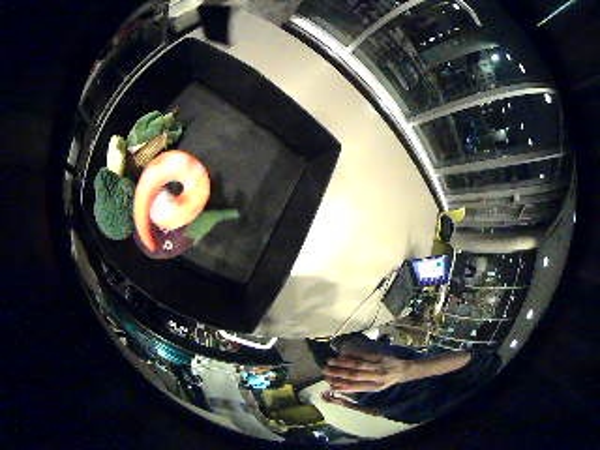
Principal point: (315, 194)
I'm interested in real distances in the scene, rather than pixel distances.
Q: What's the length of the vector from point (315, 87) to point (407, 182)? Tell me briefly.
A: roughly 643 mm
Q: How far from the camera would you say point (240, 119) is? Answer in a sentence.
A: The camera is 286 mm from point (240, 119).
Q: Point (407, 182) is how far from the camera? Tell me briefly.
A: Looks like 682 mm.
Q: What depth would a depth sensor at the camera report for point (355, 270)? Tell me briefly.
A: 441 mm from the camera.
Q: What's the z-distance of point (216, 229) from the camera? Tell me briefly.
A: Roughly 243 mm.
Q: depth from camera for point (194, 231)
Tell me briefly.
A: 185 mm or so.
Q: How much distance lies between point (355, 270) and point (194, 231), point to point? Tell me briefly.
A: About 483 mm.
